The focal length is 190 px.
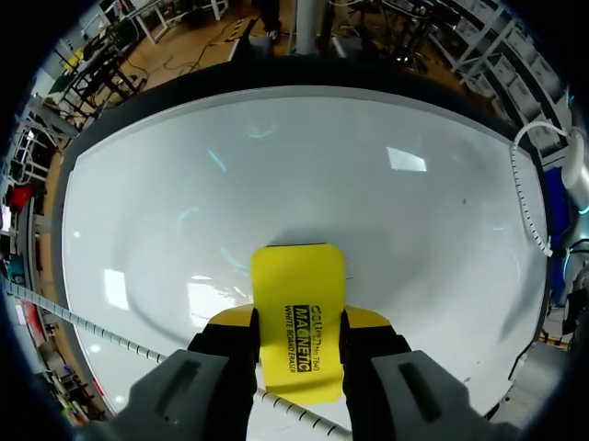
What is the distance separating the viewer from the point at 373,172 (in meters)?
0.132

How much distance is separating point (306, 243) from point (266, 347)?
7.0 centimetres

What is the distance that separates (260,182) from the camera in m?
0.130

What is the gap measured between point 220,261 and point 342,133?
0.427ft

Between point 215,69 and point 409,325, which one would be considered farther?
point 215,69

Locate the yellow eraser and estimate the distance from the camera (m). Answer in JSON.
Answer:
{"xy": [296, 303], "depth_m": 0.094}

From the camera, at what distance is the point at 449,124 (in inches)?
5.55

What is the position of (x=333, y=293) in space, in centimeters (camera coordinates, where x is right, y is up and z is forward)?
(1.8, -3.6, 9.6)

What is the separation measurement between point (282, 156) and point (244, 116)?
0.171 ft

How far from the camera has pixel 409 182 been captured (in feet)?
0.433

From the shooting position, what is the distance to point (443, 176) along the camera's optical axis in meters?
0.133

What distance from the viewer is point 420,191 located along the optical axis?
13.1 cm

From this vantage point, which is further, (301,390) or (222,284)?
(222,284)

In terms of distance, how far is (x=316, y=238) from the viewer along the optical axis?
0.126 m

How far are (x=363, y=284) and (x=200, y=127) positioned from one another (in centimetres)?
17.9

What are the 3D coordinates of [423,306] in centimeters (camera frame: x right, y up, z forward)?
(9.9, -6.5, 12.1)

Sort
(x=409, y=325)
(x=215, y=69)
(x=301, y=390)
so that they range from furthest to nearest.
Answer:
(x=215, y=69)
(x=409, y=325)
(x=301, y=390)

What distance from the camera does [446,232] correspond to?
0.128m
